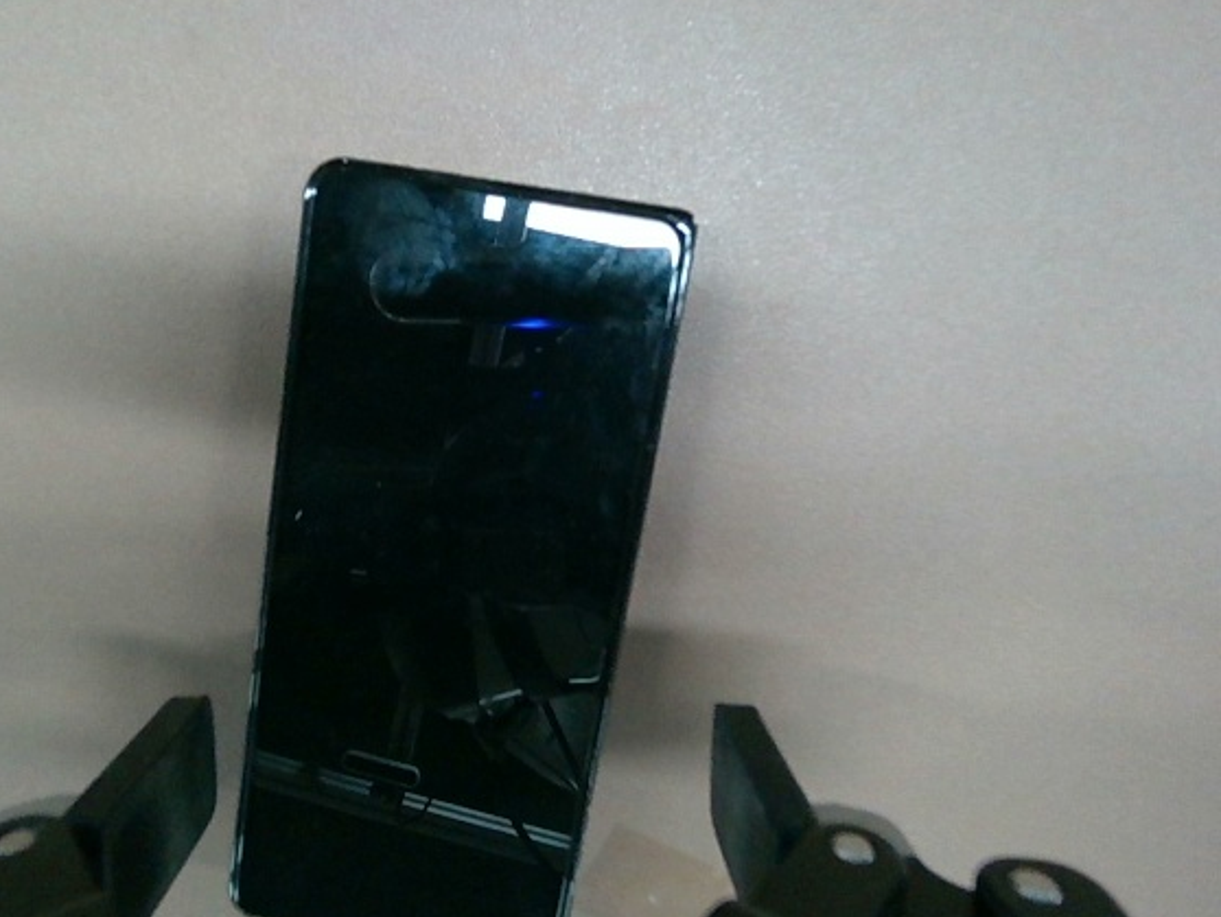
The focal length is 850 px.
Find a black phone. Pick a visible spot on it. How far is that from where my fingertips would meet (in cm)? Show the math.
Where the fingertips would meet: at (470, 721), depth ≈ 16.4 cm
Black phone: at (484, 342), depth ≈ 14.9 cm
Ahead = object depth - fingertip depth = 14.9 - 16.4 = -1.5 cm
Right of the fingertips ≈ 0.4 cm
Down from the fingertips ≈ -7.2 cm
Total distance = √(ahead² + right² + down²) = √((-1.5)² + 0.4² + (-7.2)²) = 7.4 cm
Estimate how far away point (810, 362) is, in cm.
16.8
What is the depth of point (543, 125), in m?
0.161
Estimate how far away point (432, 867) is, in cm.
16.7
